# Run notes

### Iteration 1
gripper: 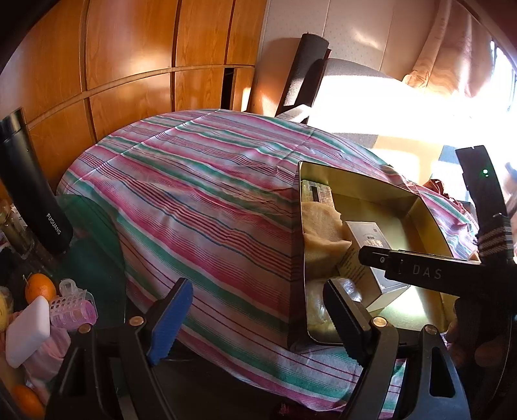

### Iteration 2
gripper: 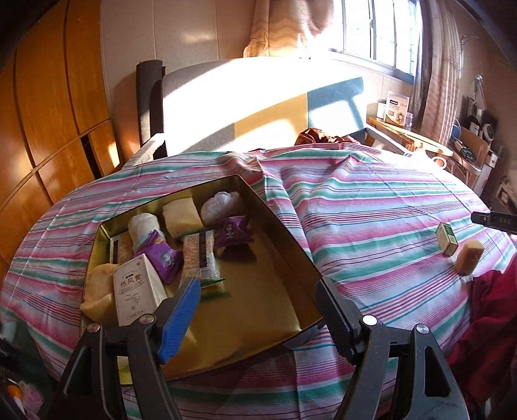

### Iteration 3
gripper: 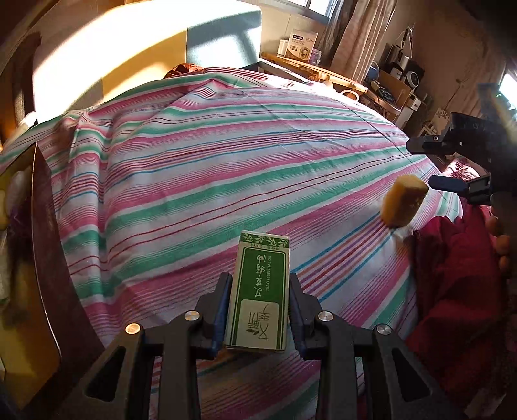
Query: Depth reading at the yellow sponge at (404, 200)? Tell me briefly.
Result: Looks like 175 millimetres.
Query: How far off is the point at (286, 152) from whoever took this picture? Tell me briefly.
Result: 246 millimetres, roughly.
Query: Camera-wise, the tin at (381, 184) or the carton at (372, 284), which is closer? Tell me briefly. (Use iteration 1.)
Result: The carton, it seems.
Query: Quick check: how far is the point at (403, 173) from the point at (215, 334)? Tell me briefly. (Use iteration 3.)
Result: Close to 431 millimetres.
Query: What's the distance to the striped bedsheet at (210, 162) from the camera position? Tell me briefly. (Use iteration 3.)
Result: 203 millimetres or so.
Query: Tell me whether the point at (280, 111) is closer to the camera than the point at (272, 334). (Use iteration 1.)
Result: No
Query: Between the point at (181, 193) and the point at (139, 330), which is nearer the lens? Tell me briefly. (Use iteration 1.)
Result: The point at (139, 330) is closer.
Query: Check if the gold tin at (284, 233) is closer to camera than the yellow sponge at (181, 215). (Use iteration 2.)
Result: Yes
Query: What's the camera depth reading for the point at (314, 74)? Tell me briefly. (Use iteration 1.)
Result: I'd estimate 819 millimetres.
